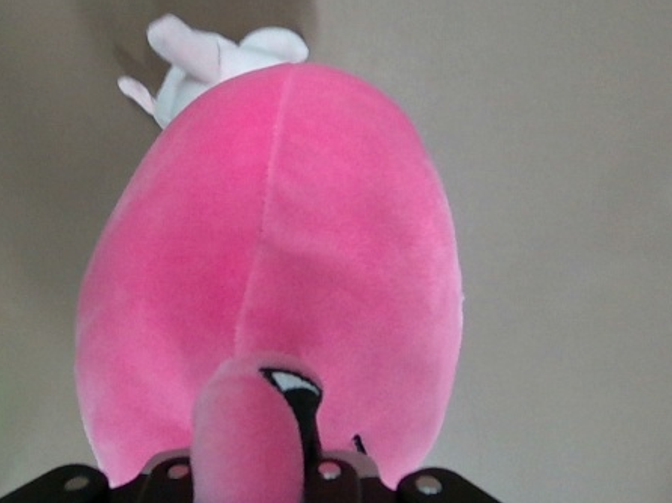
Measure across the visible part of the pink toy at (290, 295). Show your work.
Real size ≈ 15.0 cm
Endpoints: (98, 459), (435, 174)
Size in the image = √((435 - 98)² + (459 - 174)²) = 441 px
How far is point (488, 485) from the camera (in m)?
0.743
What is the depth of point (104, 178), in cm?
49.5
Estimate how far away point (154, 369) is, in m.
0.168
